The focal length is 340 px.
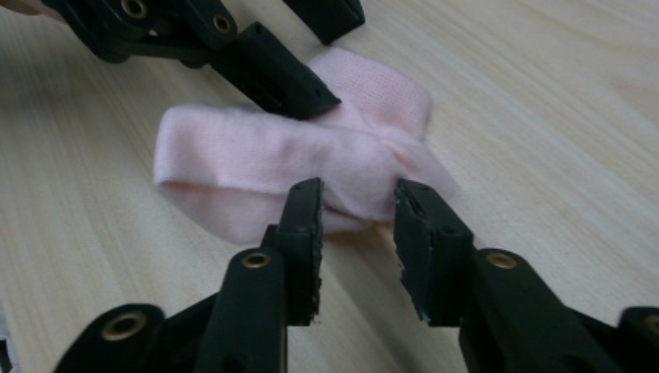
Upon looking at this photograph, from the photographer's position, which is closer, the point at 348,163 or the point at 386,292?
the point at 348,163

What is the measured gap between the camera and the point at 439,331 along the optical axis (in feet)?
0.362

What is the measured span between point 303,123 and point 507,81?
0.100 m

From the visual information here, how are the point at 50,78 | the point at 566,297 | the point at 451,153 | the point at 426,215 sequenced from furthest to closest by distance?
the point at 50,78 → the point at 451,153 → the point at 566,297 → the point at 426,215

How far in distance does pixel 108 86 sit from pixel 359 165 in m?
0.154

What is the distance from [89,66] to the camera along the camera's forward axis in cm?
17.9

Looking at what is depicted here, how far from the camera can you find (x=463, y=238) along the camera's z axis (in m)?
0.069

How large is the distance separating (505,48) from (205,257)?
153 millimetres

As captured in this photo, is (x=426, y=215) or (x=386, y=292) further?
(x=386, y=292)

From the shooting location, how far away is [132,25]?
3.73 inches

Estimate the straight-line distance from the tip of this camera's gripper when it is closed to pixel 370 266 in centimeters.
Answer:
2.5

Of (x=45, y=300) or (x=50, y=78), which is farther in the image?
(x=50, y=78)

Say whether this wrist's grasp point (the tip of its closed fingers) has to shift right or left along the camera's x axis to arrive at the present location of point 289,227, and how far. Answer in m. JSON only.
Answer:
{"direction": "left", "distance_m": 0.017}

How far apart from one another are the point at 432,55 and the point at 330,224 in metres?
0.092

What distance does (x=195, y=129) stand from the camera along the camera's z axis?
0.082m

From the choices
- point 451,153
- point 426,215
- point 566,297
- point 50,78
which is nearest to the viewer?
point 426,215

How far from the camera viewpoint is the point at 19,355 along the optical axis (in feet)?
0.416

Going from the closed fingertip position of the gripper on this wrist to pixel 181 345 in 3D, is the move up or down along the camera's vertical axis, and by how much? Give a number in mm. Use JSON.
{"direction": "down", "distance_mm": 21}

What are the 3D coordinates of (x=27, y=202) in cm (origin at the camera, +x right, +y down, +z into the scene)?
(-13.6, 0.8, 15.2)

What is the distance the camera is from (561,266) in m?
0.112

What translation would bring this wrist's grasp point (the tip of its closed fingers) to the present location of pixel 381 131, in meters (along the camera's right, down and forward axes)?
(0.011, -0.028, 0.018)

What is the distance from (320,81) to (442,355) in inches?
4.08

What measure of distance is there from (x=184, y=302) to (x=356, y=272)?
6.5cm

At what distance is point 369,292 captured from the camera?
0.386 feet

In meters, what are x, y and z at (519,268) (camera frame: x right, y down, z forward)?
(0.037, 0.016, 0.065)

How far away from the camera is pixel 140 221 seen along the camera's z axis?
0.140 m

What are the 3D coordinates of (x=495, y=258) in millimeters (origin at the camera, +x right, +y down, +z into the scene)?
(33, 15, 68)
